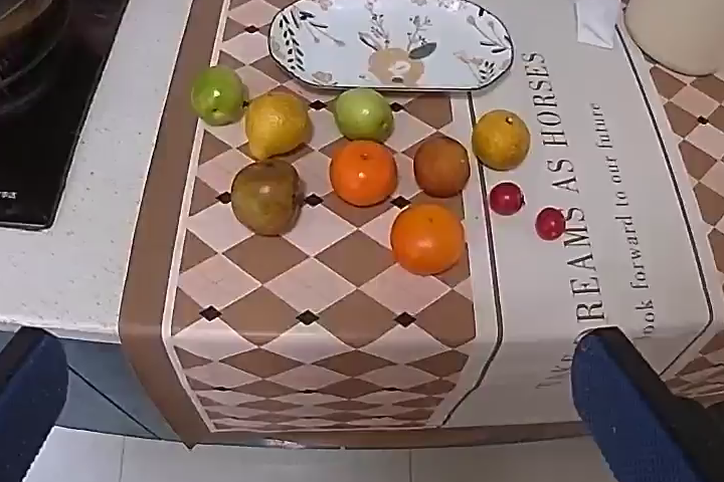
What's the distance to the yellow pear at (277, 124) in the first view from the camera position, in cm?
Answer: 57.7
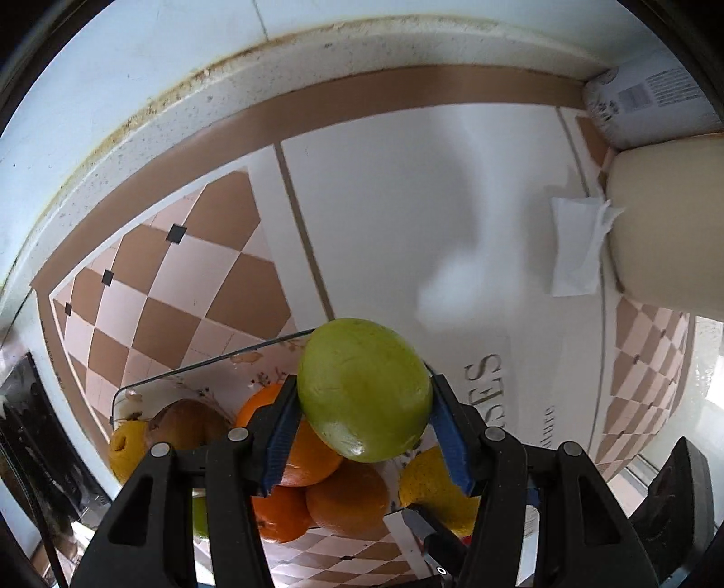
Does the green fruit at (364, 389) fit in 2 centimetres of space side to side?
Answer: no
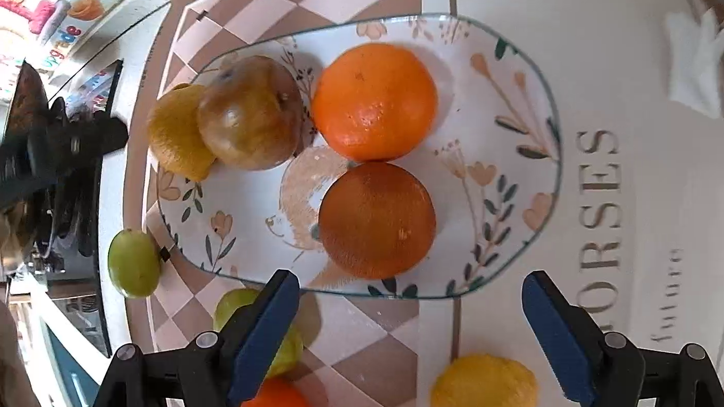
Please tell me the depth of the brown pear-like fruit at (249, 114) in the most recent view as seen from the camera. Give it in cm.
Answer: 14.2
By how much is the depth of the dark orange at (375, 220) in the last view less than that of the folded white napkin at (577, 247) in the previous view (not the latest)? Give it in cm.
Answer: 2.1
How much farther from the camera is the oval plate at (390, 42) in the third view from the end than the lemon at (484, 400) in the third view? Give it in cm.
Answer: 58.0
